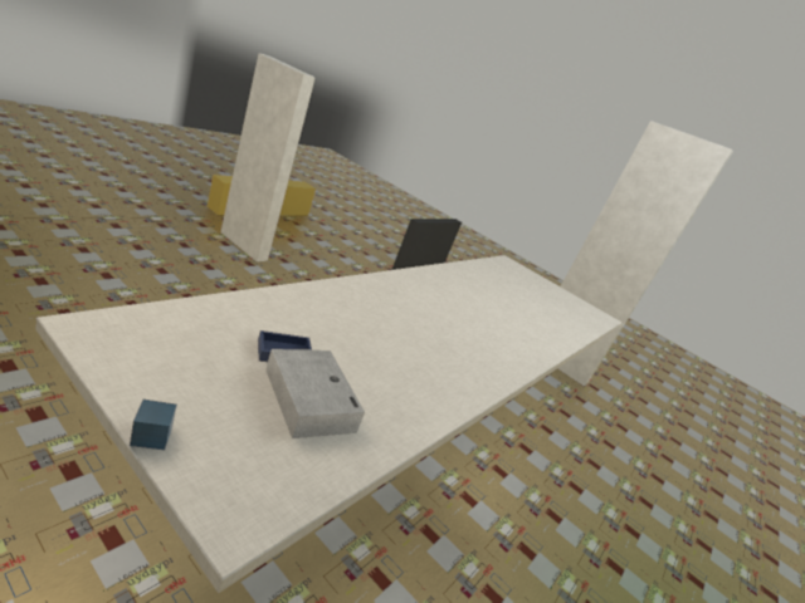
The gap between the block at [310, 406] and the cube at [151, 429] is 0.19 m.
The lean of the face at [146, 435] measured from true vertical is 0°.
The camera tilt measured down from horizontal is 24°.
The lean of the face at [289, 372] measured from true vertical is 89°.
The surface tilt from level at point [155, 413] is 0°.
